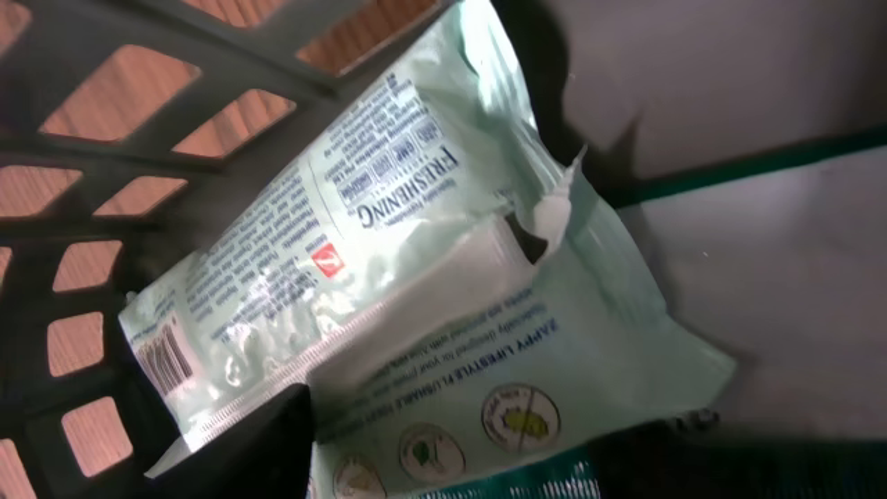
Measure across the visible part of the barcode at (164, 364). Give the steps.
Real span: about 1.3 cm
Opposite edges: (152, 338), (176, 387)
Span in the image = sqrt((176 - 152)^2 + (387 - 338)^2) = 55 px
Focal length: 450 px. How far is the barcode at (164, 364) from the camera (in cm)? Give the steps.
Depth = focal length * real span / span in the image = 450 * 1.3 / 55 = 10.6 cm
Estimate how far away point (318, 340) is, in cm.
8.4
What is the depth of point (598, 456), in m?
0.08
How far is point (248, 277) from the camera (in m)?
0.09
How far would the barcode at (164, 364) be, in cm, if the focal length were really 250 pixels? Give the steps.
Depth = focal length * real span / span in the image = 250 * 1.3 / 55 = 5.9 cm
